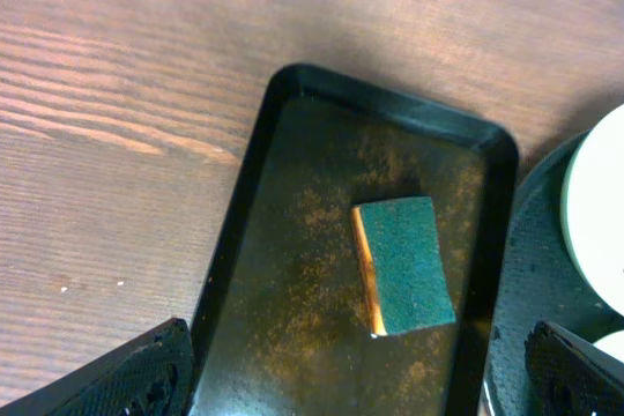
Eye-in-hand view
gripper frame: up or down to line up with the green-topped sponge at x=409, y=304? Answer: Down.
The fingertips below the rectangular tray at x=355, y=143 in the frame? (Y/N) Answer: Y.
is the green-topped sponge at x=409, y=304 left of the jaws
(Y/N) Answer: N.
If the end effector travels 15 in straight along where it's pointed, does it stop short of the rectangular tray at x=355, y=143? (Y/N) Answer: N.
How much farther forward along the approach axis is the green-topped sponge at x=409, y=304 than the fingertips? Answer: 12.3 cm.
